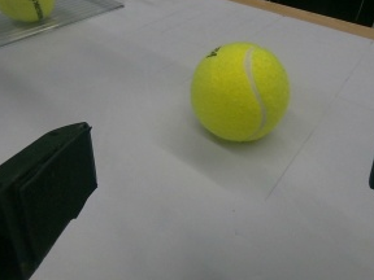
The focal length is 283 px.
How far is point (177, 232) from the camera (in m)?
0.150
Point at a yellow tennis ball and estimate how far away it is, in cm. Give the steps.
Position in the image: (239, 92)
Edge pixels: (240, 43), (240, 142)
Span in the image = 142 - 43 = 99 px
True span ≈ 6.2 cm
Distance from the camera = focal length × true span / span in the image = 283 × 6.2 / 99 = 17.7 cm
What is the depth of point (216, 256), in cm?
14.1
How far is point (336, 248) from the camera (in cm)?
14.7
